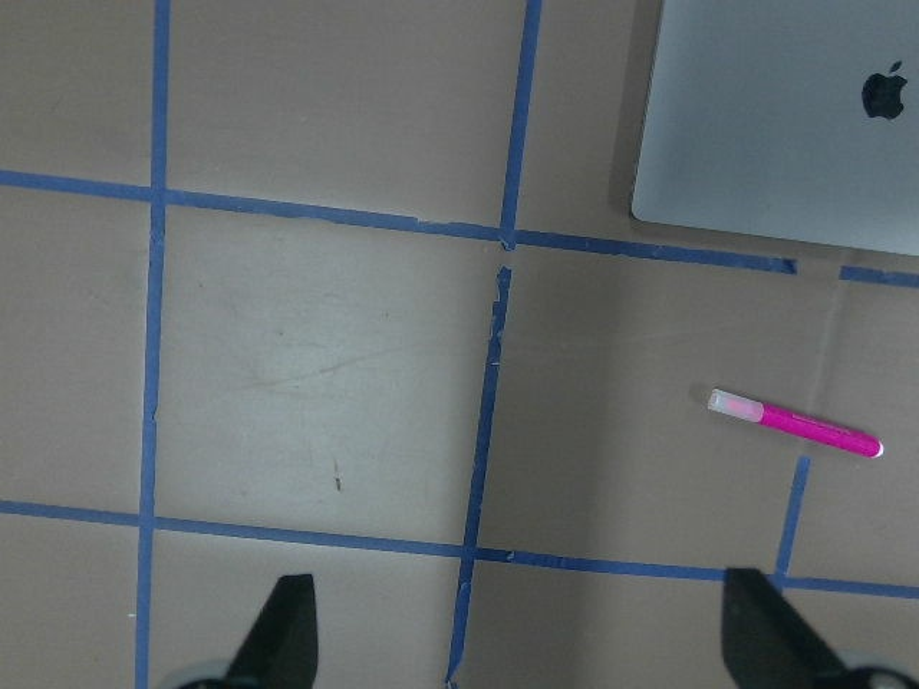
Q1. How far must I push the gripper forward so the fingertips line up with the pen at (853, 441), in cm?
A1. 32.5

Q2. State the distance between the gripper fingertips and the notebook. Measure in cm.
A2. 40.3

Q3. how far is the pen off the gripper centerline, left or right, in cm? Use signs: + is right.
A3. 27.1

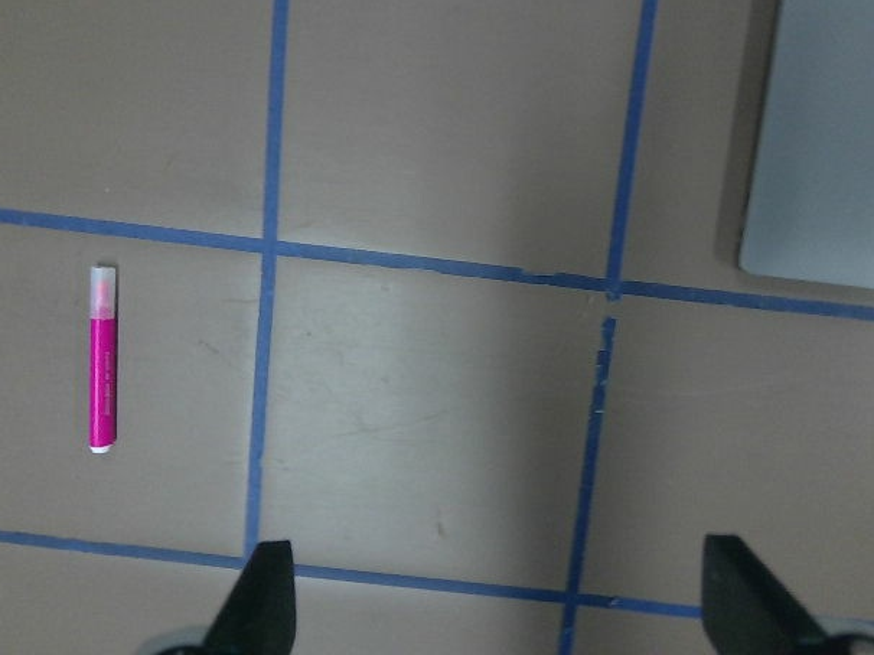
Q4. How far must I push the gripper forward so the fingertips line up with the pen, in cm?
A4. 31.1

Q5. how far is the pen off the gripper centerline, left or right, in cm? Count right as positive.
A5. -25.3

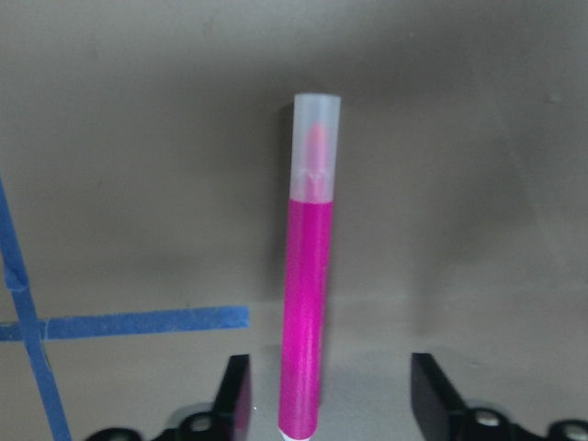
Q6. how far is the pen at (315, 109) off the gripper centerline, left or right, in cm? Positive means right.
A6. -0.6

